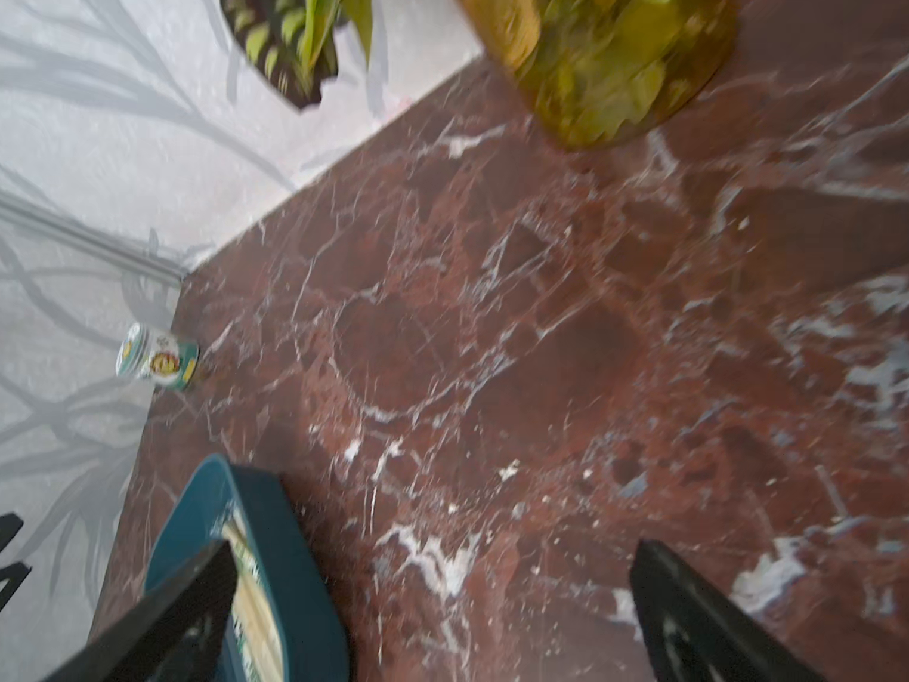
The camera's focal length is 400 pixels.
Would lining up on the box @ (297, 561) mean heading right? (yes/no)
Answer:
No.
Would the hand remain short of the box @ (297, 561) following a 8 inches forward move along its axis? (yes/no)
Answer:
No.
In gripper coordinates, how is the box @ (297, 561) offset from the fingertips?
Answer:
Left by 4.3 inches, down by 8.4 inches and forward by 5.8 inches.
